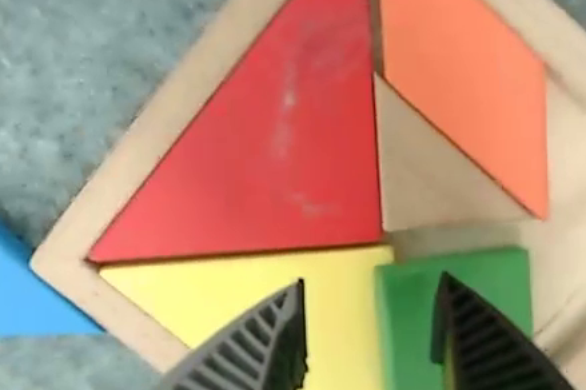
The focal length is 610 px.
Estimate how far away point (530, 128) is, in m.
0.128
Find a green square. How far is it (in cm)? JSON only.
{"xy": [414, 331], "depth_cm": 13.1}
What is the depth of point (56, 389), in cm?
15.4
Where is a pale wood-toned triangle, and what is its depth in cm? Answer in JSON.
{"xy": [422, 176], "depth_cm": 13.0}
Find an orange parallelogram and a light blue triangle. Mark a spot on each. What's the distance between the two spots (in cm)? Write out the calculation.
Orange parallelogram: at (462, 58), depth ≈ 12.5 cm
Light blue triangle: at (0, 282), depth ≈ 13.6 cm
Difference in the image plane ≈ 11.2 cm
Depth difference = 13.6 - 12.5 = 1.1 cm
Total distance = sqrt(difference in the image plane^2 + depth difference^2) = sqrt(11.2^2 + 1.1^2) = 11.3 cm
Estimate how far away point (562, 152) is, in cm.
13.1
